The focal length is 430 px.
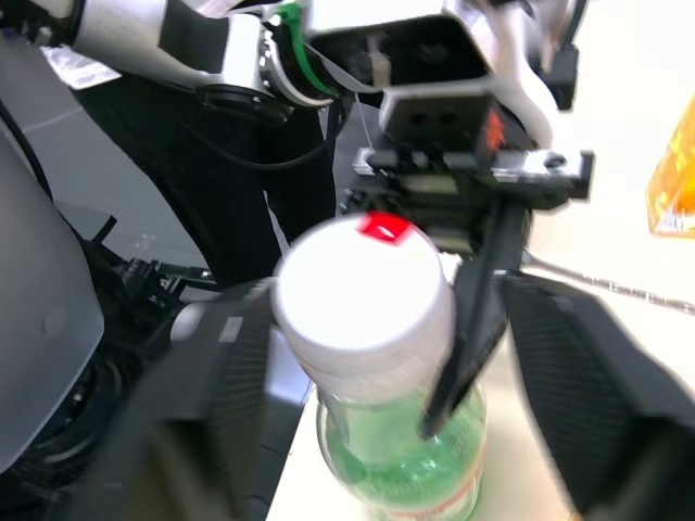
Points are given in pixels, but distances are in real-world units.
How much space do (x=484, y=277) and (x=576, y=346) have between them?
0.057 meters

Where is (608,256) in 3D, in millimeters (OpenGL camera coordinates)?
(185, 1, -300)

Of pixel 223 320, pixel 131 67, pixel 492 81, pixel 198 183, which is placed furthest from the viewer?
pixel 198 183

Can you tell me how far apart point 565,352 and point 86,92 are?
1.736 ft

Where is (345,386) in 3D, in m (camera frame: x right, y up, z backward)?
(0.000, -0.027, -0.089)

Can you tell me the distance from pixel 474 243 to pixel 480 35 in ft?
0.220

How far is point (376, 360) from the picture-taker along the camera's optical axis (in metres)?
0.082

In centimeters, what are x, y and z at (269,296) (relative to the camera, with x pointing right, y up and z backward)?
(-1.6, -0.8, -8.9)

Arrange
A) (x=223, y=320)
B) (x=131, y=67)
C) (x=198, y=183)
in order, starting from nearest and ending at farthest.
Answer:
(x=223, y=320), (x=131, y=67), (x=198, y=183)

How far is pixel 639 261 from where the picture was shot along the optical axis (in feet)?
0.963

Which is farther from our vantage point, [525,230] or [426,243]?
[525,230]

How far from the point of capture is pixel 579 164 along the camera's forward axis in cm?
12.4

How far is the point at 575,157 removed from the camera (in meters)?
0.127

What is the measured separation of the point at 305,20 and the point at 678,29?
20.22 inches

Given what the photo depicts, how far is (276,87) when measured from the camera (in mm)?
280

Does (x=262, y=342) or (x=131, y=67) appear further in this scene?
(x=131, y=67)

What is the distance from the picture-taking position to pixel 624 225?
0.313 m

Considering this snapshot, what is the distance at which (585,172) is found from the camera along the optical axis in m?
0.123

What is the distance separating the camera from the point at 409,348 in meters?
0.083

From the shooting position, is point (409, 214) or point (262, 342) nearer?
point (262, 342)

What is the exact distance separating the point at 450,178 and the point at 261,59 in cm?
19.5

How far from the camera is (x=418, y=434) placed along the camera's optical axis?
117mm
